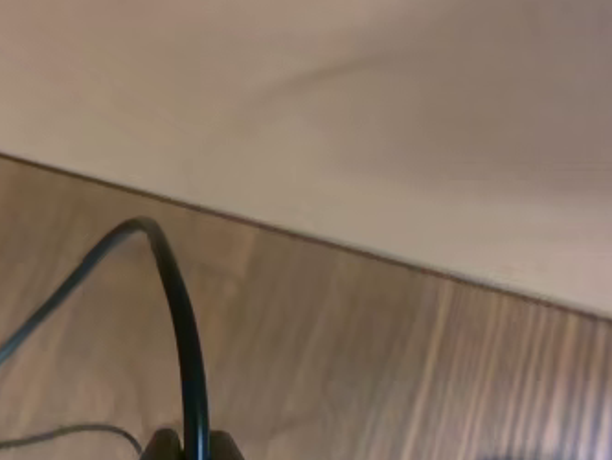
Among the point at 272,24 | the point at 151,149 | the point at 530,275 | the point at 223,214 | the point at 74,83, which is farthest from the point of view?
the point at 223,214

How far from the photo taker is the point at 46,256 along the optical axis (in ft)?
1.272

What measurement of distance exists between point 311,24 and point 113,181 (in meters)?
0.243

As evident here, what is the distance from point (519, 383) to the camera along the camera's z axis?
364mm

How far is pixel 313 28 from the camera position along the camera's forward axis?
0.198 meters

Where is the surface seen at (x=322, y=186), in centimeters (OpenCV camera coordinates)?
(0.7, -2.2, 31.6)

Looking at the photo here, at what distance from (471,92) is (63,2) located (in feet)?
0.498

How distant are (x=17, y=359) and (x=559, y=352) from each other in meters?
0.331

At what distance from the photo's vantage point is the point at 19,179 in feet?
1.332

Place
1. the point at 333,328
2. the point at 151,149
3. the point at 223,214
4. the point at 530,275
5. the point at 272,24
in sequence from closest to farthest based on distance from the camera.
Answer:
1. the point at 272,24
2. the point at 151,149
3. the point at 530,275
4. the point at 333,328
5. the point at 223,214

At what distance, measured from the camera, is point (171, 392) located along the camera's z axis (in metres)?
0.359

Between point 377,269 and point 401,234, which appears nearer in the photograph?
point 401,234

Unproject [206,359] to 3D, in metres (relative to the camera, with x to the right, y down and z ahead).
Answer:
(-0.062, 0.081, 0.366)

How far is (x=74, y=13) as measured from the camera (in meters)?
0.222

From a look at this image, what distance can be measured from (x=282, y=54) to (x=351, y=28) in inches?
1.26

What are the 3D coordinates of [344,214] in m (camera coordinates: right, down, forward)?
(0.020, -0.009, 0.345)

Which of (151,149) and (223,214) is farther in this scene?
(223,214)

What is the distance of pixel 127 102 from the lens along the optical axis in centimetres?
28.0

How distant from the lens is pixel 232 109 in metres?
0.264

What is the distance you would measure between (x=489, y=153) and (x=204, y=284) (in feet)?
0.665

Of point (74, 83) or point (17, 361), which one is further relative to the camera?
point (17, 361)

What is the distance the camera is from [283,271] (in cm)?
38.4

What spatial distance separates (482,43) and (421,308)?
21.7 cm
